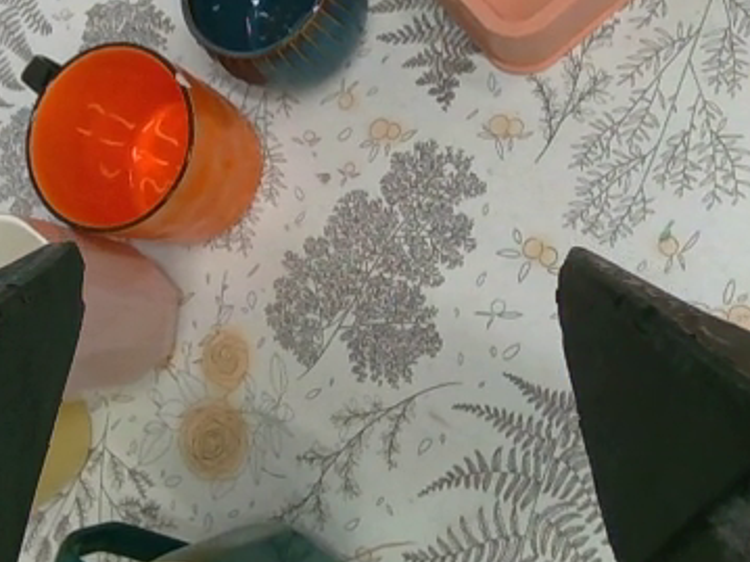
Question: Would the test x > width / 2 evaluate to true for the pale mug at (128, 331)?
[A] yes
[B] no
Answer: [B] no

Question: Does dragging the pale mug rightward take it away from the middle of the image?
[A] no
[B] yes
Answer: [A] no

